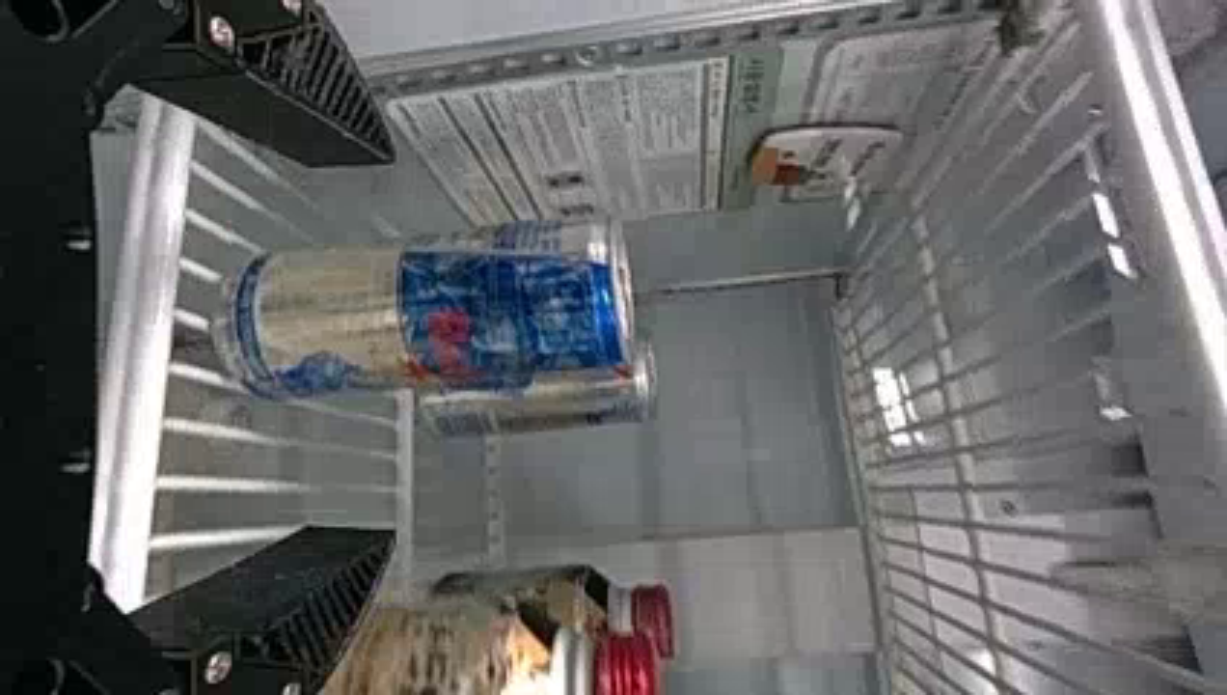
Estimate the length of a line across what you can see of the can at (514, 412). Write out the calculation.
True span ≈ 12.8 cm
Endpoints: (431, 432), (654, 379)
Span in the image = √((654 − 431)² + (432 − 379)²) = 229 px
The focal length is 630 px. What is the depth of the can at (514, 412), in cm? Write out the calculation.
Depth = focal length × true span ÷ span in the image = 630 × 12.8 ÷ 229 = 35.2 cm
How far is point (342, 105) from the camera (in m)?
0.143
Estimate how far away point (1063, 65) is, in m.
0.197
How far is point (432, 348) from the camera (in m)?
0.196
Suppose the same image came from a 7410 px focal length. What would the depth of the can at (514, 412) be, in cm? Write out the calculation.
Depth = focal length × true span ÷ span in the image = 7410 × 12.8 ÷ 229 = 414.2 cm
